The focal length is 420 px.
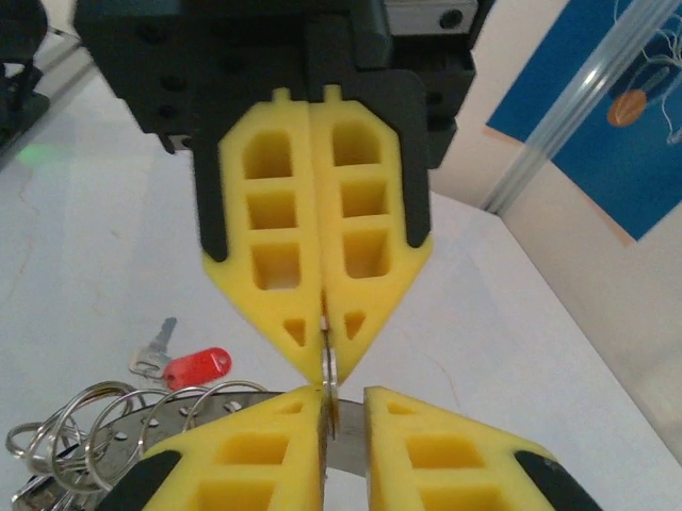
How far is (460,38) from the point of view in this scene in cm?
11.7

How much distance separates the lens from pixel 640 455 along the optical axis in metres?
0.437

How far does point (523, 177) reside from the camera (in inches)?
32.20

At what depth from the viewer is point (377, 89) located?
93mm

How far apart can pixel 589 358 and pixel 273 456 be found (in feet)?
1.945

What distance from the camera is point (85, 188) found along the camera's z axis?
37.2 cm

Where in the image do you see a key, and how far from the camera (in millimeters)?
(197, 367), 282 millimeters

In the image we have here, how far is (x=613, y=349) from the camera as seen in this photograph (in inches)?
22.97

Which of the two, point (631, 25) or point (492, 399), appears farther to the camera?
point (631, 25)

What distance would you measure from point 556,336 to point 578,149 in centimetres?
37.0

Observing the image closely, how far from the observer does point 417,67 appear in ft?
0.397

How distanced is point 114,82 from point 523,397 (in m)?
0.445

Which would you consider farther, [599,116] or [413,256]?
[599,116]

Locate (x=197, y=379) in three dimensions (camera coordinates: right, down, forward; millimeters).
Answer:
(-94, 83, 278)

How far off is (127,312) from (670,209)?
26.34 inches

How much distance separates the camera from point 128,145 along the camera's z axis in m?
0.449

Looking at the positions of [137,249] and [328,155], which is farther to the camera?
[137,249]

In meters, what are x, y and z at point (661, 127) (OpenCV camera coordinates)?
(0.473, -0.188, 0.608)
